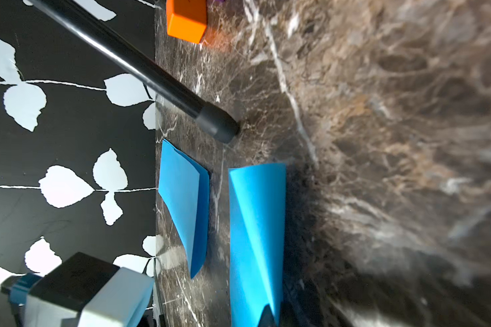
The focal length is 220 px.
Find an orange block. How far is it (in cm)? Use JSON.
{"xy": [185, 1], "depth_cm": 19.0}
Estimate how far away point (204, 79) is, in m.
0.216
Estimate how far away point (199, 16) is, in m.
0.195
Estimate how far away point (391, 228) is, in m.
0.067
